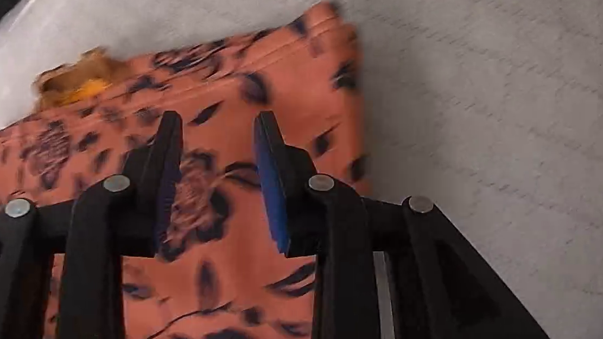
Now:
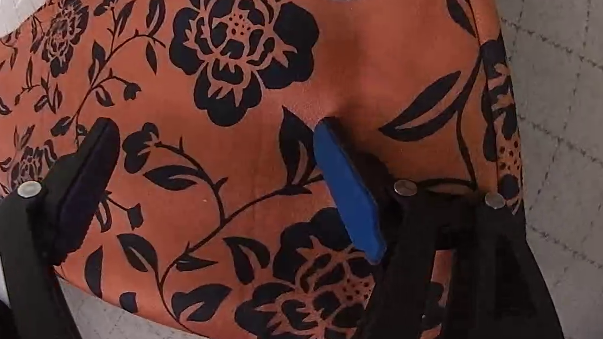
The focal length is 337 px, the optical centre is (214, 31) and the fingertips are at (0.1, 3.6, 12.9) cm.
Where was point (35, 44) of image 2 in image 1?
[23, 152]
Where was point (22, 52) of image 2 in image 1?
[12, 154]
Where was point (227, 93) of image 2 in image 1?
[172, 239]
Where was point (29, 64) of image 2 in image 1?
[19, 169]
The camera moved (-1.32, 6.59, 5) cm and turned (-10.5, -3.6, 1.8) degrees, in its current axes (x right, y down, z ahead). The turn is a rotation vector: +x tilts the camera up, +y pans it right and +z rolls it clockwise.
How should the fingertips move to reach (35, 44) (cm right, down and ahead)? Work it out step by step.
Match in image 1: (23, 152)
Lens distortion: too large to triangulate
Depth by eye ≈ 28.3 cm
Right of the camera ≈ -16.8 cm
Down from the camera ≈ 1.2 cm
Offset = (right, down, depth) - fingertips = (-16.8, 1.2, 28.3) - (0.1, 3.6, 12.9) = (-16.9, -2.4, 15.4) cm
Between the fingers? no
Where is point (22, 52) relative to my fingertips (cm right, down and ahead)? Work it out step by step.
Match in image 1: (12, 154)
Lens distortion: too large to triangulate
Depth by eye ≈ 29.6 cm
Right of the camera ≈ -19.1 cm
Down from the camera ≈ 2.1 cm
Offset = (right, down, depth) - fingertips = (-19.1, 2.1, 29.6) - (0.1, 3.6, 12.9) = (-19.2, -1.5, 16.7) cm
Between the fingers? no
